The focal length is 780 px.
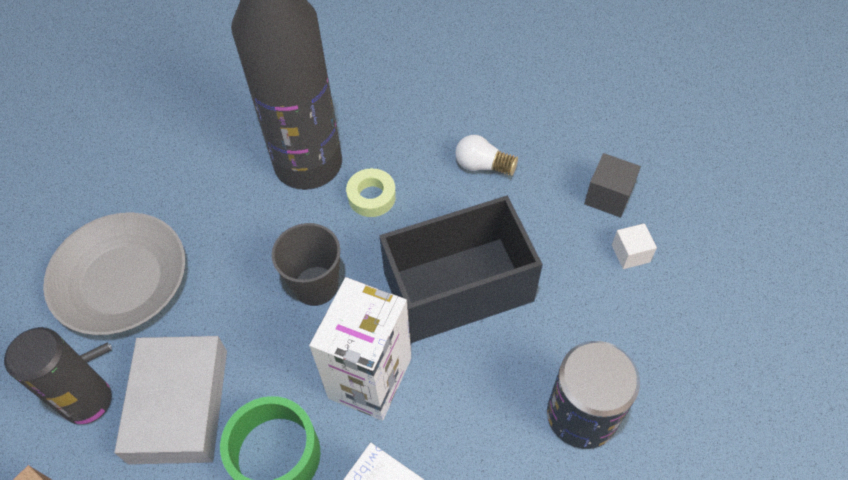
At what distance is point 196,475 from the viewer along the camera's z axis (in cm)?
78.8

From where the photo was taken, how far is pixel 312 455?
755 mm

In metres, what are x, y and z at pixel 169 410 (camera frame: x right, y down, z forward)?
(-0.255, 0.171, 0.781)

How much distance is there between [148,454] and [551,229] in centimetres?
50.6

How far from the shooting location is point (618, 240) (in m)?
0.893

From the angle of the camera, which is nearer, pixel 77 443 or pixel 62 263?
pixel 77 443

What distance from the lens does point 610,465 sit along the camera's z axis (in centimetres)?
78.5

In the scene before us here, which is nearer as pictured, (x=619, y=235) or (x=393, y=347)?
(x=393, y=347)

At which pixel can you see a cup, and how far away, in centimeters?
(308, 261), 89.6 centimeters

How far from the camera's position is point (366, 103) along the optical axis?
104.0 cm

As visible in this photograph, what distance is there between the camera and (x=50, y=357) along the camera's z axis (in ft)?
2.338

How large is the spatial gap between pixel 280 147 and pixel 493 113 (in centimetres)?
29.2

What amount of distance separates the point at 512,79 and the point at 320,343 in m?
0.515

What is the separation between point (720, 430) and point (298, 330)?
459 mm

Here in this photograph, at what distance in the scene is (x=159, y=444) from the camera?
763mm

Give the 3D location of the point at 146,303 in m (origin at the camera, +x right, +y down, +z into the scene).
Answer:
(-0.314, 0.072, 0.883)

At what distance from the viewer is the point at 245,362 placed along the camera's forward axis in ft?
2.790

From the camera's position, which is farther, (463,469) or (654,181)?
(654,181)

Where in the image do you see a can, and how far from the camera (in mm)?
(592, 394), 710 mm
